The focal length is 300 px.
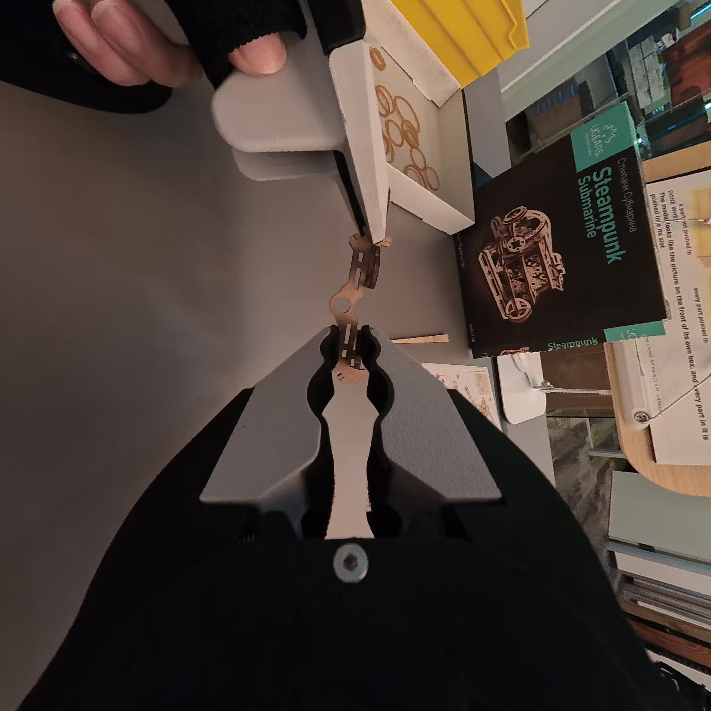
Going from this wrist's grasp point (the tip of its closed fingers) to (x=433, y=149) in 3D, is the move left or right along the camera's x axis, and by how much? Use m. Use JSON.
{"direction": "right", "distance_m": 0.099}

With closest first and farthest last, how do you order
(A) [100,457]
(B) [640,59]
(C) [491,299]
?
(A) [100,457] → (C) [491,299] → (B) [640,59]

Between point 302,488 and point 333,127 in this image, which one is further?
point 333,127

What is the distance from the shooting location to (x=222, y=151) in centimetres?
19.4

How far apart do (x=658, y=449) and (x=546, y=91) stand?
11.731ft

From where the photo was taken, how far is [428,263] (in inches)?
13.21

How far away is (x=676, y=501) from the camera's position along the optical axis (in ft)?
10.35

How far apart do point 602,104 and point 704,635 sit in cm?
386.0

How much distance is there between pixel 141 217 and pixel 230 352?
8.5 cm

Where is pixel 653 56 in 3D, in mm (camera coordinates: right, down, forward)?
(2273, -2281, 2276)

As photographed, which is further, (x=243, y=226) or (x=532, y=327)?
(x=532, y=327)

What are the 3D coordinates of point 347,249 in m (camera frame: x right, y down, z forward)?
(-0.007, -0.091, 0.257)

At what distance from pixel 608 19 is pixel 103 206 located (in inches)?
142.80

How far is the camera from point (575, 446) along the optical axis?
2.94 m

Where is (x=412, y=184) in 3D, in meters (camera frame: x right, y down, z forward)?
(0.053, -0.159, 0.279)

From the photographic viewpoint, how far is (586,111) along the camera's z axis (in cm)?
262.3

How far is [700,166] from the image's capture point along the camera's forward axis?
29.6 centimetres

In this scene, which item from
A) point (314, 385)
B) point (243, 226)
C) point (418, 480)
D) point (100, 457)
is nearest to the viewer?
point (418, 480)

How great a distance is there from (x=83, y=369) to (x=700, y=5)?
4439 mm

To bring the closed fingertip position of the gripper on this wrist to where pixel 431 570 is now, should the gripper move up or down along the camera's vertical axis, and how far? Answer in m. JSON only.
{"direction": "down", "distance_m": 0.049}

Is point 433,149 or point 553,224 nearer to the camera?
point 553,224

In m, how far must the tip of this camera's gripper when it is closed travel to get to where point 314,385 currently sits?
0.06

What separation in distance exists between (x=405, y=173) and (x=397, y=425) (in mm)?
331

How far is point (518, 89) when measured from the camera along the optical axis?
101.61 inches

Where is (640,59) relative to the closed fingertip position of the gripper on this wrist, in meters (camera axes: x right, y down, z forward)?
(2.225, -2.294, 2.172)

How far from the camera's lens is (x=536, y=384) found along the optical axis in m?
0.47

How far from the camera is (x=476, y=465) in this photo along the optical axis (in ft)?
0.23
